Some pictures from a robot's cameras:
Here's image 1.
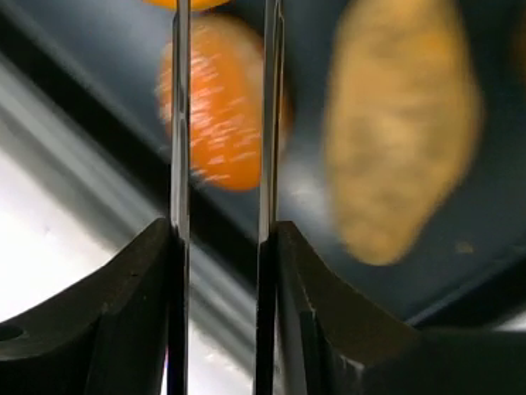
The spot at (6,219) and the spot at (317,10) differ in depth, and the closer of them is the spot at (317,10).
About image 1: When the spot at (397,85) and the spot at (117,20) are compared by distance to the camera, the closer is the spot at (397,85).
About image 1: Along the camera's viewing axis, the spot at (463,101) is 23 cm out.
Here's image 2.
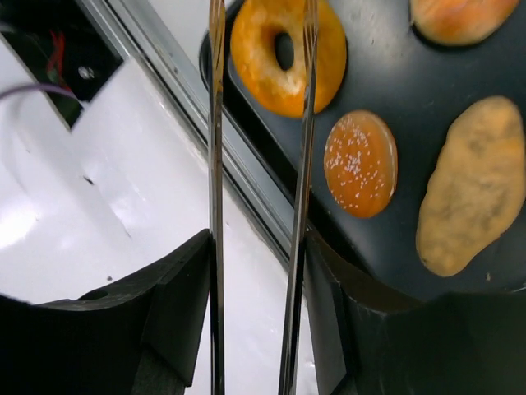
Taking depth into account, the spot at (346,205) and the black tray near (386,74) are 11 cm apart.
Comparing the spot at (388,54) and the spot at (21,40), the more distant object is the spot at (21,40).
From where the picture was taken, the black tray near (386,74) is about 25 cm away.
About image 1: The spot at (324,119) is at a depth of 27 cm.
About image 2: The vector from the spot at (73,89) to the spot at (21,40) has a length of 8 cm.
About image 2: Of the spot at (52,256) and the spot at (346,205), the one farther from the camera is the spot at (52,256).
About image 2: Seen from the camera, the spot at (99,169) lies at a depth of 37 cm.
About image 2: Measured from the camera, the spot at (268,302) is 34 cm away.
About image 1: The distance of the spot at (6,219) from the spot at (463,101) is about 27 cm.
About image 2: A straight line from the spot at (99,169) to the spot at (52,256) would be 17 cm long.
